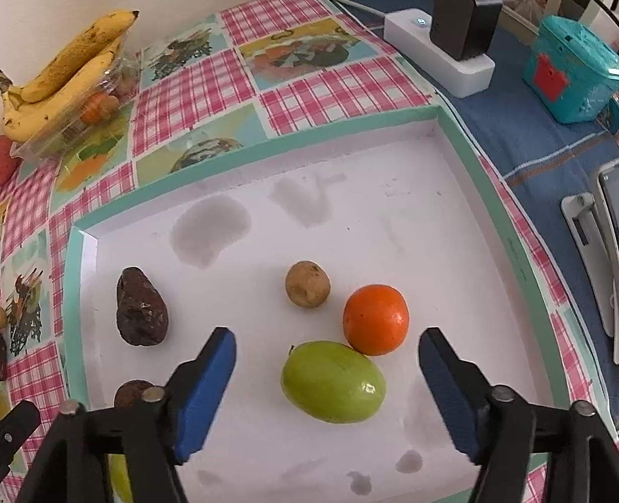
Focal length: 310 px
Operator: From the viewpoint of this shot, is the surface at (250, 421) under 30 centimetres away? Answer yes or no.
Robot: yes
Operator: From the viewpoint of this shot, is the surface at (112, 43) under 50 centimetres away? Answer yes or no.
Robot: yes
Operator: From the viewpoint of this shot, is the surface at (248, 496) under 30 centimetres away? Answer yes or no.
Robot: yes
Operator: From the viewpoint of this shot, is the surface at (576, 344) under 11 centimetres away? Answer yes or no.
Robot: no
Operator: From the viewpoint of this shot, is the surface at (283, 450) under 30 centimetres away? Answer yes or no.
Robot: yes
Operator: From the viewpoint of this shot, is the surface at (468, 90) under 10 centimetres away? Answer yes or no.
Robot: no
